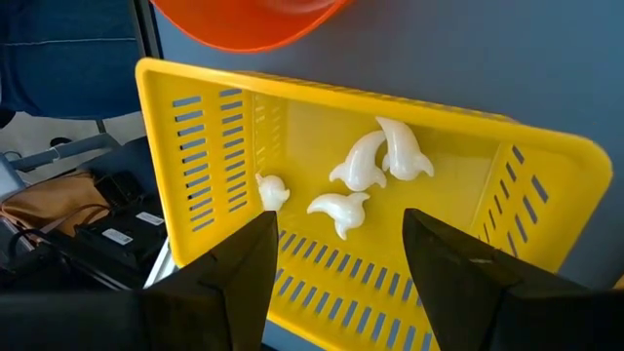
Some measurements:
* **offset from gripper axis to the yellow tray at (x=546, y=185) (cm):** right 5; up 2
